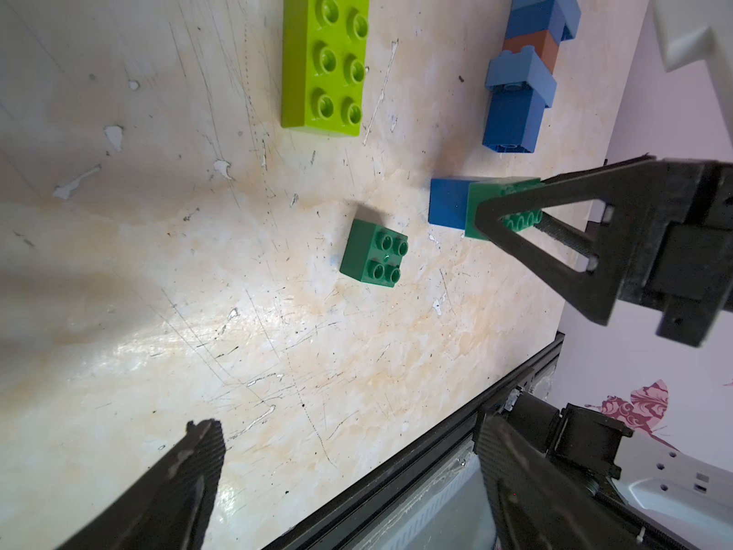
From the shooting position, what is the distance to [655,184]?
12.4 centimetres

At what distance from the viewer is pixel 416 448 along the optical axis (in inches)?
12.57

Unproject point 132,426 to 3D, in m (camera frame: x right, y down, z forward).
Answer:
(-0.096, 0.058, 0.122)

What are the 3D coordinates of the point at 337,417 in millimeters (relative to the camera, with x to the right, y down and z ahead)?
(-21, 93, 218)

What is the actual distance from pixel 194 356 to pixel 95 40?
0.365ft

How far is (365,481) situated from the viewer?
27.0 cm

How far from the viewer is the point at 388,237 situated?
6.82 inches

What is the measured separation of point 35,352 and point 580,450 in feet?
1.674

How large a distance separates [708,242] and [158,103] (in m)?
0.204

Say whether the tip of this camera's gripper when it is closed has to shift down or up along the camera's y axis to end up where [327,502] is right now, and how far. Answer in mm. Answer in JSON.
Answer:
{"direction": "down", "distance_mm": 113}

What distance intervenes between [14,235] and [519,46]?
1.033 feet

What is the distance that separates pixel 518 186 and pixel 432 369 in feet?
0.592

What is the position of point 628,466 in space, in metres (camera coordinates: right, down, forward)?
(0.289, 0.198, 0.366)

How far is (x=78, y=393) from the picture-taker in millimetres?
106

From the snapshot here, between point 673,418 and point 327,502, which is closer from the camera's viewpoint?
point 327,502

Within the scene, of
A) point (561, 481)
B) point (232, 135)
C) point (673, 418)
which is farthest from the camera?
point (673, 418)

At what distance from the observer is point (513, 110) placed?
0.247m

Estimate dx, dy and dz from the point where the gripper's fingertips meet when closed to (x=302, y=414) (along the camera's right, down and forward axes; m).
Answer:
(-0.034, 0.033, 0.095)

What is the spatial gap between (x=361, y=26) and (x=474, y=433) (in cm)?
45.2

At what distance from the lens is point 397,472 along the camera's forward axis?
1.008 ft

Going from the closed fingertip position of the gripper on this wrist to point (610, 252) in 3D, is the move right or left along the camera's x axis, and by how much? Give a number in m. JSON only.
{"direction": "right", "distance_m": 0.111}

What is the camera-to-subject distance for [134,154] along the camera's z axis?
3.90 inches

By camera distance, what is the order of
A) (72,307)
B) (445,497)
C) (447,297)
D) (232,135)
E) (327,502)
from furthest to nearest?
(445,497)
(447,297)
(327,502)
(232,135)
(72,307)

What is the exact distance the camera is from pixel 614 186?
0.440 feet

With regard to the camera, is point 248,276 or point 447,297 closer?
point 248,276

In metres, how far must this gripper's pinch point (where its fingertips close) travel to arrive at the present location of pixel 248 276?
0.082
